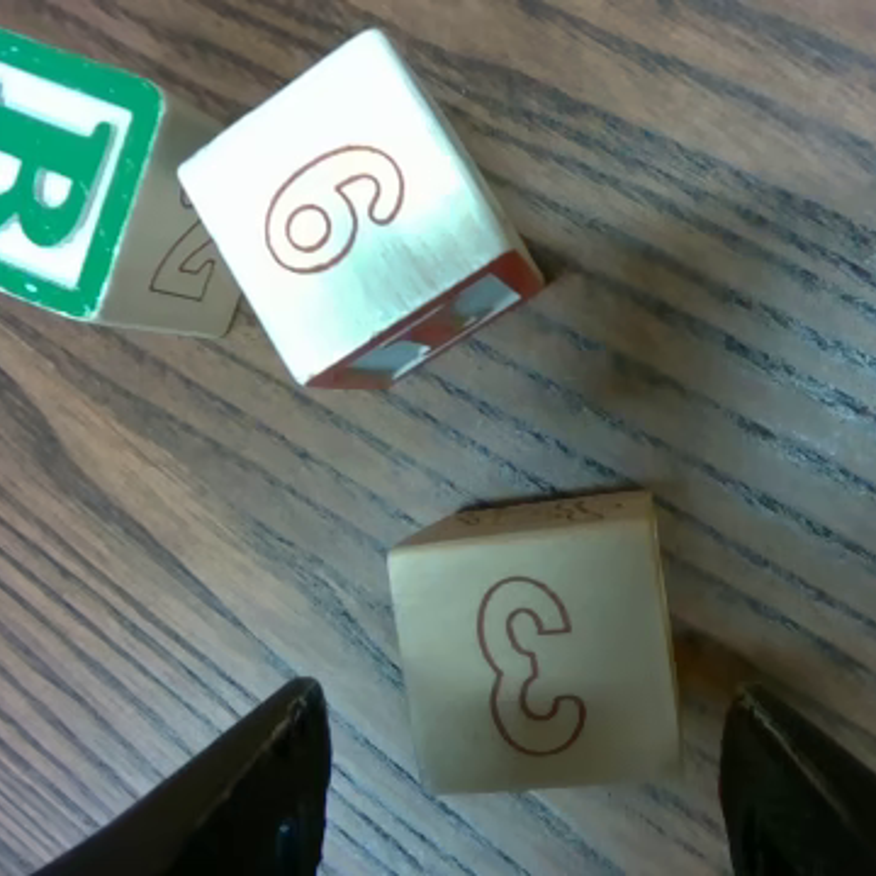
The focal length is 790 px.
the pale wooden block located at x=373, y=254 vertical alignment error from the gripper axis, hand camera (m; positive means up) = 0.05
lateral correction for the pale wooden block located at x=373, y=254 = left
